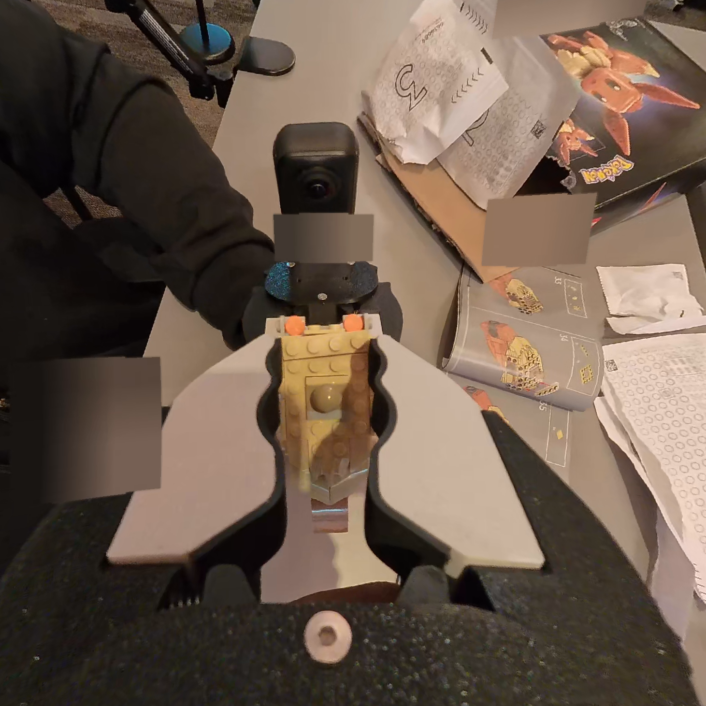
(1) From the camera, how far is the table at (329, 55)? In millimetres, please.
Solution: 521 mm
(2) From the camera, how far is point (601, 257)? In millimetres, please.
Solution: 456 mm
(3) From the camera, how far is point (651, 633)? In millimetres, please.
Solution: 56 mm
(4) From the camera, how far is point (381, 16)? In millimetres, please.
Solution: 572 mm
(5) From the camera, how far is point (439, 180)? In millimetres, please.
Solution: 458 mm
